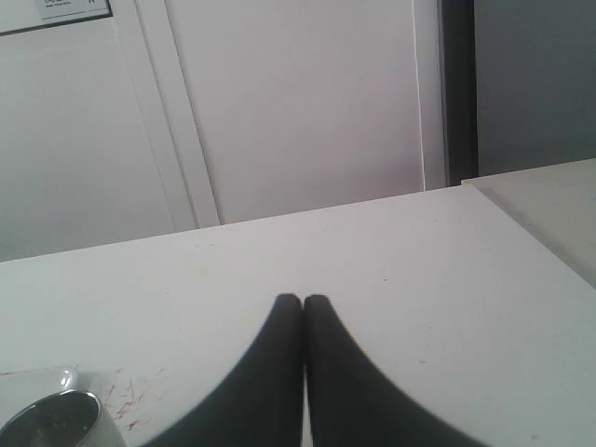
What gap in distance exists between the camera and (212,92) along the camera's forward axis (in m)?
0.944

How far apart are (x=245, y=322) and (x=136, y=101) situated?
2.109 feet

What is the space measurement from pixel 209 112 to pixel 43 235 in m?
0.498

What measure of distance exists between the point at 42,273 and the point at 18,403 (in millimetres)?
291

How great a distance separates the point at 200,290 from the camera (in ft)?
1.861

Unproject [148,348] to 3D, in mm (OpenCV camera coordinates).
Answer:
(-152, 151, 473)

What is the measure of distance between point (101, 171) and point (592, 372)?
0.948 metres

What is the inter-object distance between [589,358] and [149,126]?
2.836ft

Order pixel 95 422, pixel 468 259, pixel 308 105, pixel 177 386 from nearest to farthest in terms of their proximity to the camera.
1. pixel 95 422
2. pixel 177 386
3. pixel 468 259
4. pixel 308 105

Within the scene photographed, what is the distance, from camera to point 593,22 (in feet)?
2.537

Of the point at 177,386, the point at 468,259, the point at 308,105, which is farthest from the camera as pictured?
the point at 308,105

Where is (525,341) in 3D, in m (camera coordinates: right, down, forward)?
(0.202, 0.123, 0.409)

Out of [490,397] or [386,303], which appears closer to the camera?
[490,397]

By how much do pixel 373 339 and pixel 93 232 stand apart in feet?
2.740

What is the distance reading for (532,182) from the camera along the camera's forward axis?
0.743 m

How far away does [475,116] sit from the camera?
949 mm

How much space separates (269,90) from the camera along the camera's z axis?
943mm

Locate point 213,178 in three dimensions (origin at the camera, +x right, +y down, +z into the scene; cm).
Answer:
(-18.4, -5.2, 101.7)

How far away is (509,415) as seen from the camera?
34.1cm

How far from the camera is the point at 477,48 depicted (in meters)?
0.899

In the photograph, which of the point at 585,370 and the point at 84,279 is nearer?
the point at 585,370

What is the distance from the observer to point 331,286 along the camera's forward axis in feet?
1.748
